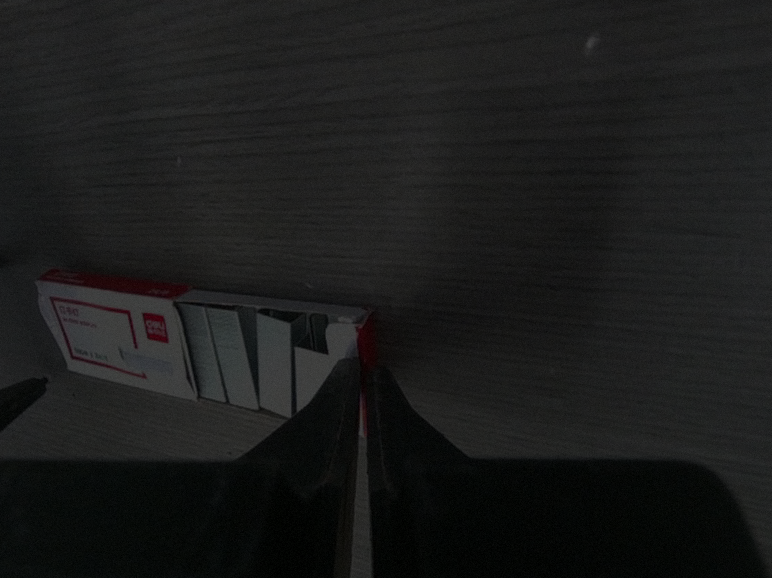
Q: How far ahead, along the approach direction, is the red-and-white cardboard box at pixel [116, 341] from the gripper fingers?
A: Around 29 millimetres to go.
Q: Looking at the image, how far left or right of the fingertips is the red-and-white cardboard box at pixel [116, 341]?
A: 86 millimetres left to line up with the red-and-white cardboard box at pixel [116, 341].
